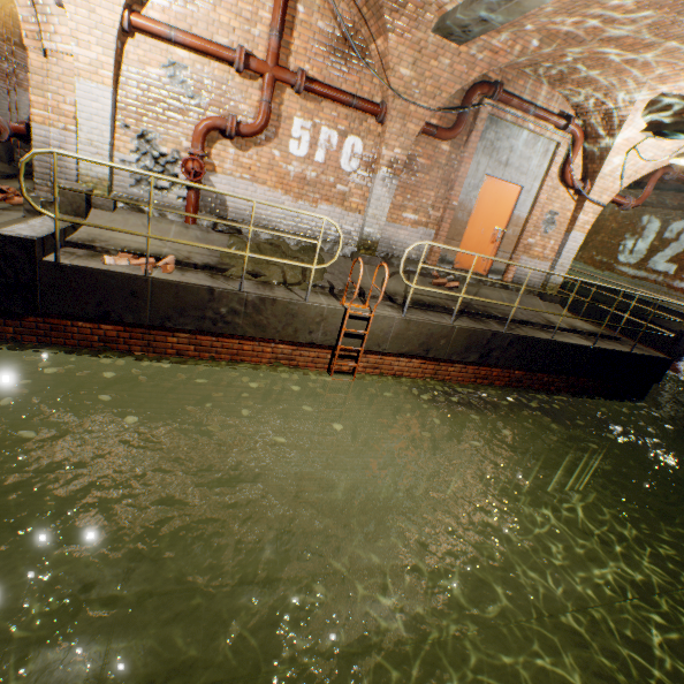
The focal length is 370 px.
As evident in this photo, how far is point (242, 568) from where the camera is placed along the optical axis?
6644 millimetres

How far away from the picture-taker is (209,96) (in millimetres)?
6191

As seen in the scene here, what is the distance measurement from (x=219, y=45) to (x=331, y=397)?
6.07m

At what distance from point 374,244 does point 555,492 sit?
8305 millimetres

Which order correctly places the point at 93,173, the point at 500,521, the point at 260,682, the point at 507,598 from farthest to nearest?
the point at 500,521, the point at 507,598, the point at 93,173, the point at 260,682

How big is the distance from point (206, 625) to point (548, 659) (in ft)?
20.6

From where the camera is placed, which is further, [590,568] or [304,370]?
[590,568]

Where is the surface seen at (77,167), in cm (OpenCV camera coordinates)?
(-434, -287, 611)

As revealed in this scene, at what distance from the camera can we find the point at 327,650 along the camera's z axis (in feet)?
19.9

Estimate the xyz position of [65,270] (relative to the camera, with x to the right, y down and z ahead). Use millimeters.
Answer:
(-3503, -915, 4726)

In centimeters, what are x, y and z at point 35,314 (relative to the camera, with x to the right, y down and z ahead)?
(-403, -36, 492)

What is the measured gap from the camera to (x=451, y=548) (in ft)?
26.7

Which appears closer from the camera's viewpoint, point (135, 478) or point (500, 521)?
point (135, 478)

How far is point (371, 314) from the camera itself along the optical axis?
602cm

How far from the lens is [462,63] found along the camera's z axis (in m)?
6.13

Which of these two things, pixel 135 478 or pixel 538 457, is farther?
pixel 538 457

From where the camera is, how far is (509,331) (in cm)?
739

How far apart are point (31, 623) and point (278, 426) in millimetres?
4305

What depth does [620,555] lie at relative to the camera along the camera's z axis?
371 inches

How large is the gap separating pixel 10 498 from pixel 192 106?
22.9ft

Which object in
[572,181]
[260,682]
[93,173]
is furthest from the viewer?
[572,181]

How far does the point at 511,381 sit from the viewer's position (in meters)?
7.81

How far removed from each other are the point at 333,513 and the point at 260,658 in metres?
2.63
